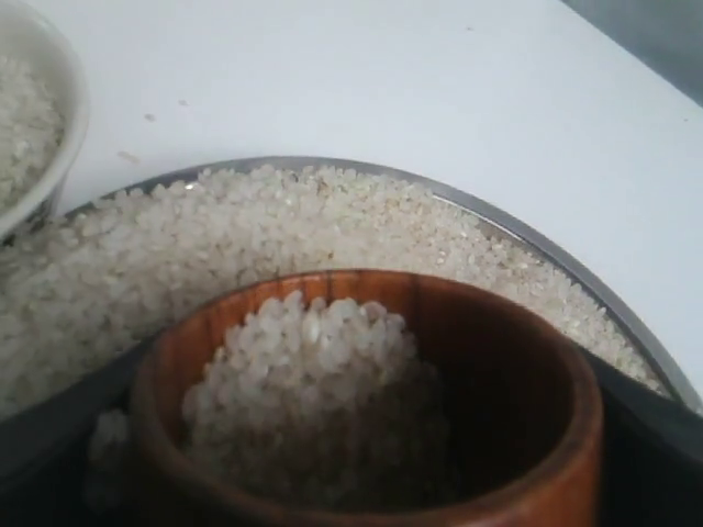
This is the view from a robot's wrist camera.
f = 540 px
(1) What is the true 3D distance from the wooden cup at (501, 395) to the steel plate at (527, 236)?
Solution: Measured in 3D, the distance from the wooden cup at (501, 395) to the steel plate at (527, 236) is 10.2 cm.
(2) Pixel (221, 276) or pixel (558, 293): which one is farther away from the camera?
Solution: Comparing how far pixel (221, 276) and pixel (558, 293) are from the camera, the farther is pixel (558, 293).
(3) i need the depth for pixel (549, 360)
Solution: The camera is separated from pixel (549, 360) by 9.4 cm.
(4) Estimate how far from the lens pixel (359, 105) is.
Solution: Along the camera's viewing axis, pixel (359, 105) is 26.7 cm out.
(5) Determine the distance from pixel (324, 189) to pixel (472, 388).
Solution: The distance from pixel (324, 189) to pixel (472, 388) is 9.2 cm.
